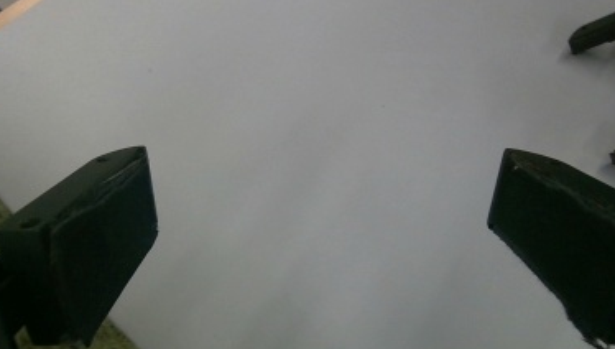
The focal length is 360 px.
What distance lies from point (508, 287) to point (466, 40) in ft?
0.62

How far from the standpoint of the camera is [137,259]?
8.3cm

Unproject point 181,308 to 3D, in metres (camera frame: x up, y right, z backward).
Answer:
(-0.081, -0.076, -0.214)

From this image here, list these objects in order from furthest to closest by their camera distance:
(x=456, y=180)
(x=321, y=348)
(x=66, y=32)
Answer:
1. (x=66, y=32)
2. (x=456, y=180)
3. (x=321, y=348)

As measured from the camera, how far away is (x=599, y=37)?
264 mm

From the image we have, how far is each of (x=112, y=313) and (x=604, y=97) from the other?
373 millimetres

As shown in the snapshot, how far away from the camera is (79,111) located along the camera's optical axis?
0.859 feet

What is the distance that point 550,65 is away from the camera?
28.0 centimetres

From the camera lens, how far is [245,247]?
0.23m

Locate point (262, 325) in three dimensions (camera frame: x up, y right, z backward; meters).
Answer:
(-0.089, -0.027, -0.212)

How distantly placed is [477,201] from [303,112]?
0.443ft

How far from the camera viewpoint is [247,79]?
10.73 inches

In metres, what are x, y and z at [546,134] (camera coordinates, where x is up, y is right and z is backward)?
(0.029, 0.172, -0.259)

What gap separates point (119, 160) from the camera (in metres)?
0.08

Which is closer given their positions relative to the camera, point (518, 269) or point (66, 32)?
point (518, 269)

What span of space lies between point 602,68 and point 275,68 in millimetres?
254

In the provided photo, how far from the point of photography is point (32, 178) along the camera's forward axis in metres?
0.24

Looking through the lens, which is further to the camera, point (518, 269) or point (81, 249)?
point (518, 269)

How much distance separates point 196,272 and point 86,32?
0.22 meters

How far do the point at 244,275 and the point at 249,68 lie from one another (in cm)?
15.6

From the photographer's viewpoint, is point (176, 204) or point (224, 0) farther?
point (224, 0)

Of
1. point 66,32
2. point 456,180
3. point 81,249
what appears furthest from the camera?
point 66,32

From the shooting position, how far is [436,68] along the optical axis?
278 mm
